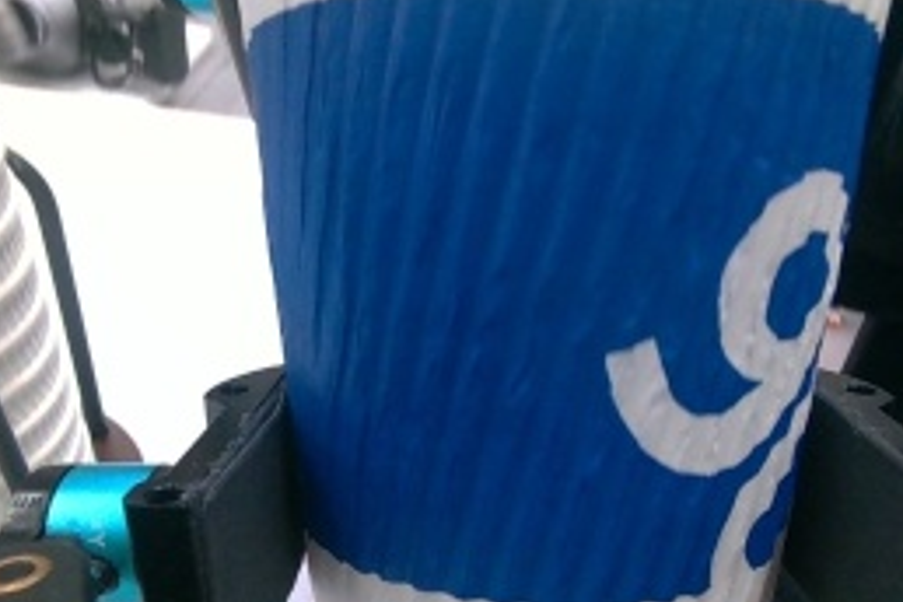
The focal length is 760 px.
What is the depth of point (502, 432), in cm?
7.1
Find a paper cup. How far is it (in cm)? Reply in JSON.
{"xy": [558, 155], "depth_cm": 6.1}
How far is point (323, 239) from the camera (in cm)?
7.2
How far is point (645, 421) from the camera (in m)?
0.071
